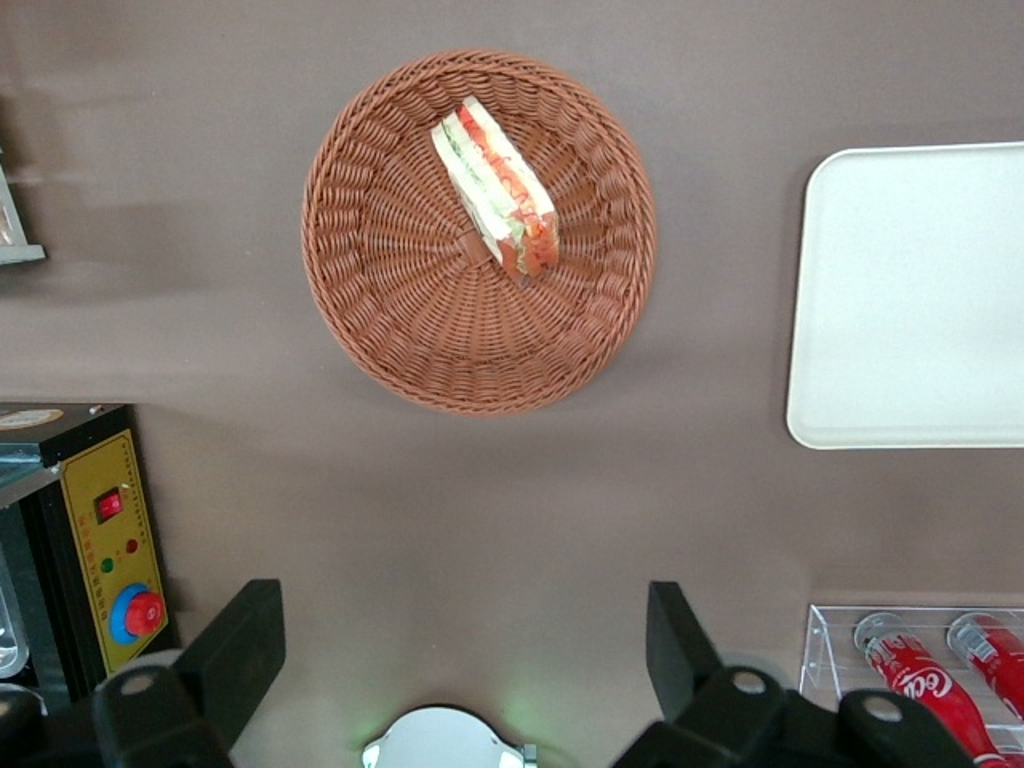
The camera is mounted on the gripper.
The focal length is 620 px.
I'm wondering whether the basket is less wide than 200 mm.
(a) Yes
(b) No
(b) No

Say which is nearer to the lens: the basket or the sandwich.
(a) the sandwich
(b) the basket
(a) the sandwich

